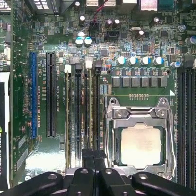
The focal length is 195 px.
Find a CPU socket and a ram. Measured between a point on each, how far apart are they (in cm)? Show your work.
CPU socket: at (139, 144), depth ≈ 20.6 cm
Ram: at (91, 110), depth ≈ 21.1 cm
Gap across the image ≈ 6.3 cm
Depth gap = 21.1 − 20.6 = 0.5 cm
Distance = √(gap across the image² + depth gap²) = √(6.3² + 0.5²) = 6.3 cm
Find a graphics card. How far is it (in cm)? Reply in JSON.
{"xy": [0, 129], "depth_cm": 14.1}
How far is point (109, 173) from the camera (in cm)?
10.8
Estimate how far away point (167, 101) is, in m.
0.213
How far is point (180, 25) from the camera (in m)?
0.214
